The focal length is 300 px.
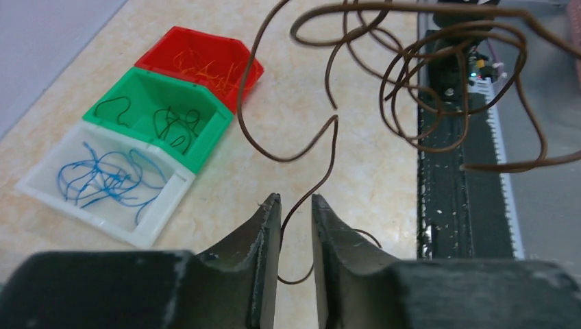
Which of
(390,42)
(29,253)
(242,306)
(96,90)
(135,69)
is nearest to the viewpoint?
(242,306)

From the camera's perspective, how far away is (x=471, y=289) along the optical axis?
0.101 ft

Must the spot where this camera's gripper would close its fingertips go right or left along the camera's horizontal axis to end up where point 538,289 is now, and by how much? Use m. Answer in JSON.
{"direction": "right", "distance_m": 0.025}

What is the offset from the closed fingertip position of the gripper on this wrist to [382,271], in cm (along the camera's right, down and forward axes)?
(1.0, -0.7, -11.6)

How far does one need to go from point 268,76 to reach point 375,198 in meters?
0.31

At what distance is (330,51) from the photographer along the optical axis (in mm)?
613

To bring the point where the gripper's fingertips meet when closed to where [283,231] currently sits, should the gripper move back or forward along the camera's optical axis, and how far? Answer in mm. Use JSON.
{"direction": "forward", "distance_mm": 265}

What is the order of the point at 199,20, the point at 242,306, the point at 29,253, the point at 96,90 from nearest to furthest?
the point at 242,306
the point at 29,253
the point at 96,90
the point at 199,20

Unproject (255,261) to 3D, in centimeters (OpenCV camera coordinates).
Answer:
(-1.0, 2.4, 7.3)

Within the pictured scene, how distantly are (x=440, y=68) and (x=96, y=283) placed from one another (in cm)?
62.3

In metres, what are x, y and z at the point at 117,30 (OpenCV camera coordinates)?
(-0.408, -0.307, 0.671)

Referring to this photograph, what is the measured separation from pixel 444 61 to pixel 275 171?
37.9cm

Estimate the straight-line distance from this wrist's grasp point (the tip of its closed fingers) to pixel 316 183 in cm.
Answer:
30.6

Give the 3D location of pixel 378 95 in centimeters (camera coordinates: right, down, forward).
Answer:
(15.3, -12.7, 54.3)

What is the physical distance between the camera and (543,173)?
0.45m

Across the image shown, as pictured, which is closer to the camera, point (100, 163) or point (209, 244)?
point (209, 244)

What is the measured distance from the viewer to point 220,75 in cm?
54.7

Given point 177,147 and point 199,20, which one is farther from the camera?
point 199,20

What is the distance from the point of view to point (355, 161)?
471 mm

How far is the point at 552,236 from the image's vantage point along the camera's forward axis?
397 mm

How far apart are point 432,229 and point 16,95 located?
2.491 feet

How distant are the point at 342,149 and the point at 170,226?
0.938 ft

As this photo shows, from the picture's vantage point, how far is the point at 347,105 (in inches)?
21.00

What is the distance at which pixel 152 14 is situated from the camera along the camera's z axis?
701 mm

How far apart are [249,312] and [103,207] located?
0.47m

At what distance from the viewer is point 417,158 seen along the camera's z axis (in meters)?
0.47
